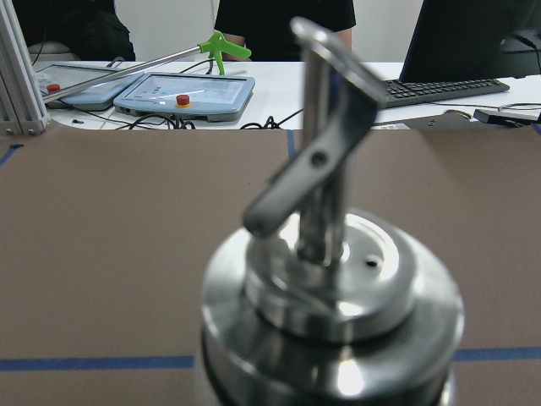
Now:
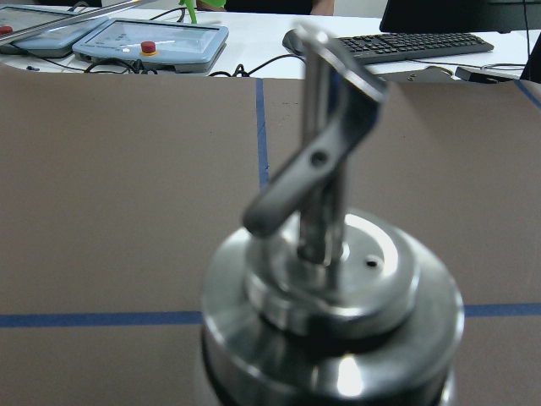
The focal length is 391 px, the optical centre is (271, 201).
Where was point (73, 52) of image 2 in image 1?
[113, 105]
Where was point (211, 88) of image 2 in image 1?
[245, 139]
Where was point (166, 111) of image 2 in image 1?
[207, 163]
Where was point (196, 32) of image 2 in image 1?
[225, 83]
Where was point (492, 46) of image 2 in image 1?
[508, 87]
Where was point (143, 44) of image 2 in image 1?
[178, 97]
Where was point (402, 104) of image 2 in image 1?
[425, 151]
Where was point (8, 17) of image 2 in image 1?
[54, 74]
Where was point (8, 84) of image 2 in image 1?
[64, 141]
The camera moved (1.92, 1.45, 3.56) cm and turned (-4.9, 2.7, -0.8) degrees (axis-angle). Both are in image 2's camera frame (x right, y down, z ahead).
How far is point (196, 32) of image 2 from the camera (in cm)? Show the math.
In image 1: (225, 83)
Lens distortion: small
With the camera's turn undone = (225, 83) rotated by (4.9, -2.7, 0.8) degrees = (206, 44)
Parallax in y = 44 - 32 = 12 px
Pixels from centre = 44 - 201 = -157 px
Depth = (focal length * move down - pixels from centre * move ahead) / parallax = (391 * 1.45 - (-157) * 3.56) / 12 = (566.95 - (-558.92)) / 12 = 1125.87 / 12 = 93.8 cm
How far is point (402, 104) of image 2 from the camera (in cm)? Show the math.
In image 1: (425, 151)
Lens distortion: small
With the camera's turn undone = (425, 151) rotated by (4.9, -2.7, 0.8) degrees = (407, 120)
Parallax in y = 120 - 104 = 16 px
Pixels from centre = 120 - 201 = -81 px
Depth = (focal length * move down - pixels from centre * move ahead) / parallax = (391 * 1.45 - (-81) * 3.56) / 16 = (566.95 - (-288.36)) / 16 = 855.31 / 16 = 53.5 cm
